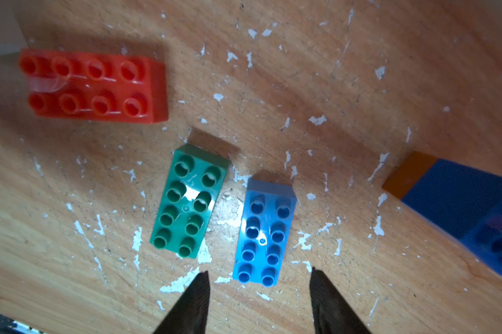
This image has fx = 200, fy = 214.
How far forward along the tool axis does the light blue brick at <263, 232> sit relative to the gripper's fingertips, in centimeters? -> about 3.6 cm
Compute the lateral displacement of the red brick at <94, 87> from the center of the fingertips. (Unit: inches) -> 3.4 in to the left
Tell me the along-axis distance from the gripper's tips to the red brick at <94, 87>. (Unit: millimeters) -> about 48 mm
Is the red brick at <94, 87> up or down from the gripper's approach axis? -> up
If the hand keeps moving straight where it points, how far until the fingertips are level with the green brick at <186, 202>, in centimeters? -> about 3.8 cm
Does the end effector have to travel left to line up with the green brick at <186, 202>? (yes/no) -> yes
